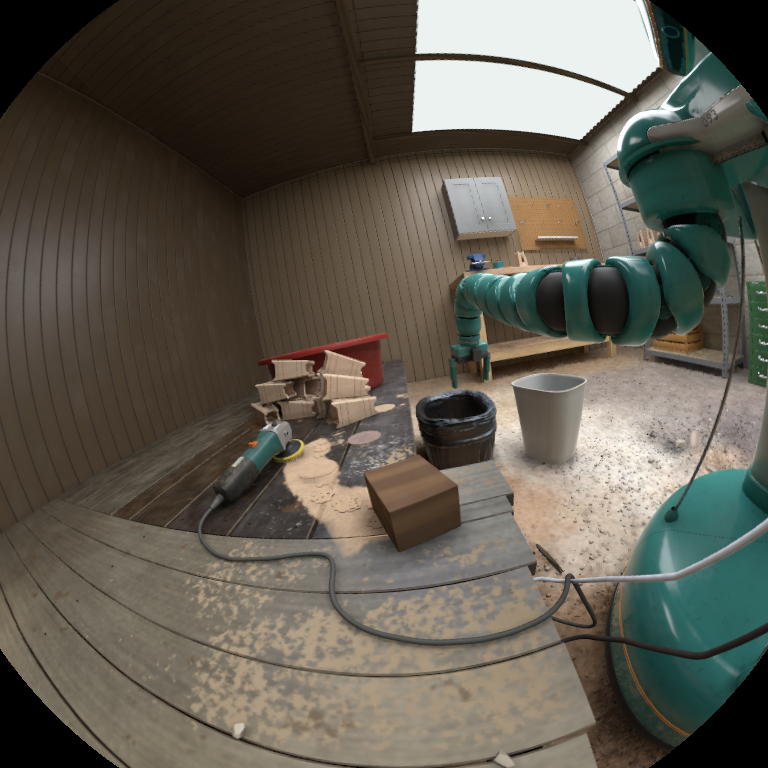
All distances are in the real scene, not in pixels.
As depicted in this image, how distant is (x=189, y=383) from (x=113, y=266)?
0.94m

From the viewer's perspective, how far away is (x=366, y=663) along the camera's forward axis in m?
0.17

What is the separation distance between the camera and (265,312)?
270.5 cm

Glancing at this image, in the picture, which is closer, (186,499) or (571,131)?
(186,499)

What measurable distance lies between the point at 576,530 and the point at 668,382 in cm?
150.4

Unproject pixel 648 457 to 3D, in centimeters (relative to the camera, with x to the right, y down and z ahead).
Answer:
(91.4, 25.4, 64.2)

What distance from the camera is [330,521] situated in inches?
16.93

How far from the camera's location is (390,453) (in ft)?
2.18

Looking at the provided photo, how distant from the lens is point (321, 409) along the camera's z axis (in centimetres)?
109.2

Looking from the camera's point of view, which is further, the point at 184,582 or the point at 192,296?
the point at 192,296

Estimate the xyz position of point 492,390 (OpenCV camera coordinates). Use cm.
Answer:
(77.4, 4.6, 190.6)

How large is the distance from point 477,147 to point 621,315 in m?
3.28

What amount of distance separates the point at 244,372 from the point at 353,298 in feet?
4.10

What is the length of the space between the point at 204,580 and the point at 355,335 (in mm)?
2538

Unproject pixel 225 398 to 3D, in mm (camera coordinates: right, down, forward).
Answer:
(-1268, 116, 2004)

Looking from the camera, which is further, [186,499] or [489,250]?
[489,250]

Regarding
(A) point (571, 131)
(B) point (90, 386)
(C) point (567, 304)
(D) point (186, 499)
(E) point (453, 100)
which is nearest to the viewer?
(C) point (567, 304)

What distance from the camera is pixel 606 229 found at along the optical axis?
2.11m

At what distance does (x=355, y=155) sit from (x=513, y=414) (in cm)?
280.9

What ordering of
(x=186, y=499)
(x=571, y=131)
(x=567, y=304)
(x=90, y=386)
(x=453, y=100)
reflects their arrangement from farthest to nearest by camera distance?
(x=571, y=131) > (x=453, y=100) > (x=90, y=386) > (x=186, y=499) > (x=567, y=304)

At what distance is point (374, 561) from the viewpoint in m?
0.32

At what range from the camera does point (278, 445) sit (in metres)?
0.68

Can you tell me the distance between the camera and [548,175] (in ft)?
7.24
